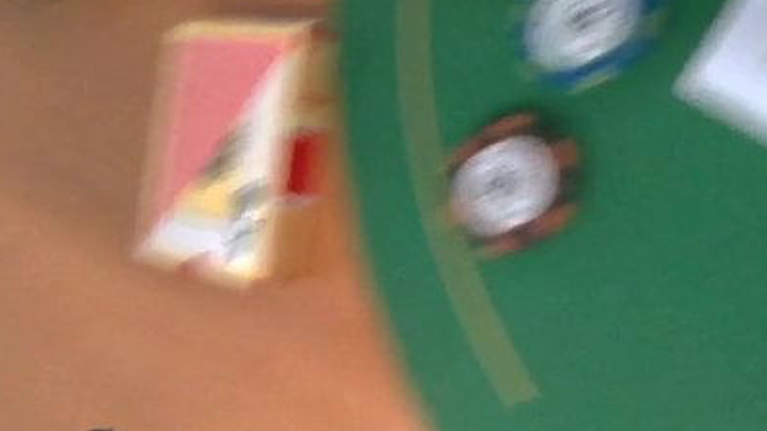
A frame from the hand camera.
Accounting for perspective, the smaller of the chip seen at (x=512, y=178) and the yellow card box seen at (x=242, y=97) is the chip.
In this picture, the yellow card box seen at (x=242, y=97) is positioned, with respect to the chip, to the left.
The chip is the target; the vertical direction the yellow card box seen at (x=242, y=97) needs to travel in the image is down.
